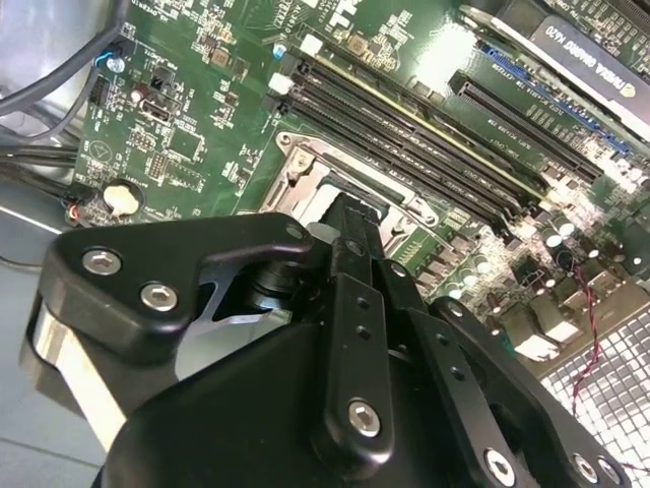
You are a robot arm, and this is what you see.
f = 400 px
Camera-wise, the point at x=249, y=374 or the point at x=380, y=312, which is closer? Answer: It's the point at x=249, y=374.
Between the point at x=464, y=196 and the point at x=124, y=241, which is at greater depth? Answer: The point at x=464, y=196 is the farther one.
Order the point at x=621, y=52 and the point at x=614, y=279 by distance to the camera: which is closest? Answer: That would be the point at x=621, y=52.
